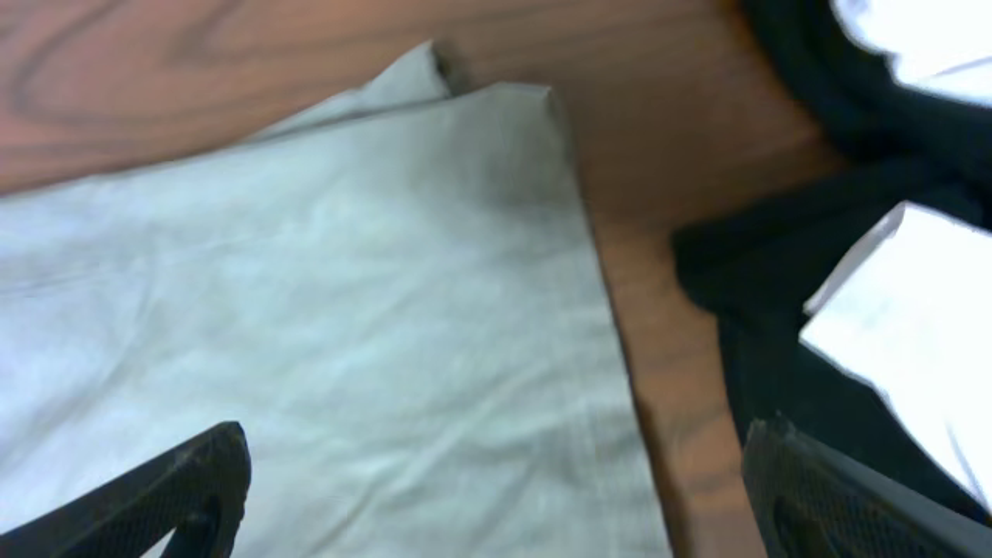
gripper advance needed to reach the black garment located at column 755, row 258 (centimeters) = 9.6
the black garment located at column 755, row 258 sideways distance from gripper (centimeters; positive means left) = -9.4
